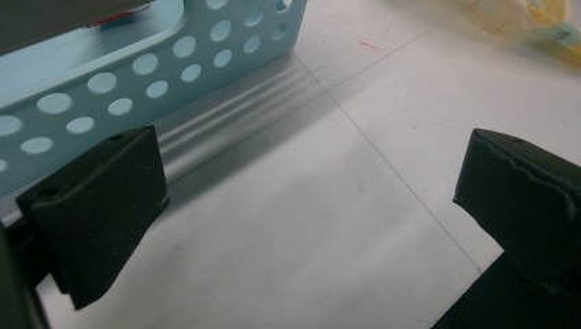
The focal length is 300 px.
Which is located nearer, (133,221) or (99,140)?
(133,221)

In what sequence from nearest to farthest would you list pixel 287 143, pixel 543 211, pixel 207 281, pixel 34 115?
pixel 543 211 < pixel 34 115 < pixel 207 281 < pixel 287 143

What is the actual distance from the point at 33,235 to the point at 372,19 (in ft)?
0.59

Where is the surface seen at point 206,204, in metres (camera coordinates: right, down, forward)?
(-0.034, 0.017, 0.121)

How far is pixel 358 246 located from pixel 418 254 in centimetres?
2.6

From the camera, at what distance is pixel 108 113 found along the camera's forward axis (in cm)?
10.9

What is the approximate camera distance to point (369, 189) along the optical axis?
0.13 metres

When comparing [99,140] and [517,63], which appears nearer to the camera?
[99,140]

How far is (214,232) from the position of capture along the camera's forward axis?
0.12 metres

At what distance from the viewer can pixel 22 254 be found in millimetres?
49

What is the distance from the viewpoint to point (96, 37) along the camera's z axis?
14.4cm

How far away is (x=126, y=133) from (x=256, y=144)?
0.212 ft

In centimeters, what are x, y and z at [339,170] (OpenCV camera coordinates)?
(2.3, 0.3, 13.4)

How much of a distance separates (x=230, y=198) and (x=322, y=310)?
0.06m

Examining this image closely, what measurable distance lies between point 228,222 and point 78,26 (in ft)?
0.26

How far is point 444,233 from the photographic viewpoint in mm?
129

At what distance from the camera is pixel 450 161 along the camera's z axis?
143 mm

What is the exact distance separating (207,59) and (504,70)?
0.17 meters

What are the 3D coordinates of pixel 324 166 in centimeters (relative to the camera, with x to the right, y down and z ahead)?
(1.6, 0.1, 13.4)

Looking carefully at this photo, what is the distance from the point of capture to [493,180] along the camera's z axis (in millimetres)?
70

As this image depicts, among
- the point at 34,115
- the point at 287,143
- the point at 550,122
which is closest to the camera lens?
the point at 34,115

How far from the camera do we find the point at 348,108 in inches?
5.80

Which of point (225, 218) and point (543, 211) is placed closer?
point (543, 211)
